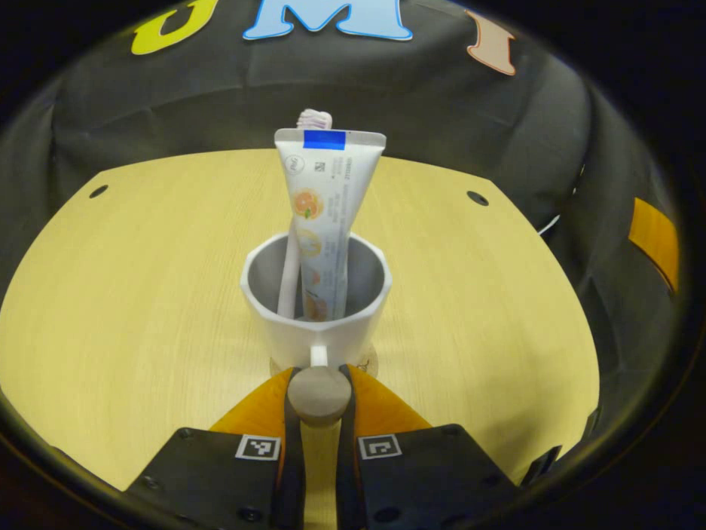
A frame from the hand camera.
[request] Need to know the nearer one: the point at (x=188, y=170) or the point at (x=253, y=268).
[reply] The point at (x=253, y=268).
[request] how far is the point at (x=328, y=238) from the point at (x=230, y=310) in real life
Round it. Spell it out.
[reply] Sixteen centimetres.
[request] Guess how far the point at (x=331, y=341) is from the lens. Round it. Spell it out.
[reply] Eleven centimetres.
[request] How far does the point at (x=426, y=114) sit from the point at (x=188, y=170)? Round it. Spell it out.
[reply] Fifty-three centimetres.
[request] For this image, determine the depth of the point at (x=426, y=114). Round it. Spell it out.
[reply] Forty-two centimetres.
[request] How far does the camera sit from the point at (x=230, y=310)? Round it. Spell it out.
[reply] Twenty-one centimetres.
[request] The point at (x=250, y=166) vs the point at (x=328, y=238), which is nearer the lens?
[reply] The point at (x=328, y=238).
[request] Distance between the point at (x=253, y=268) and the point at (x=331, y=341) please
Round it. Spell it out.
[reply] Six centimetres.
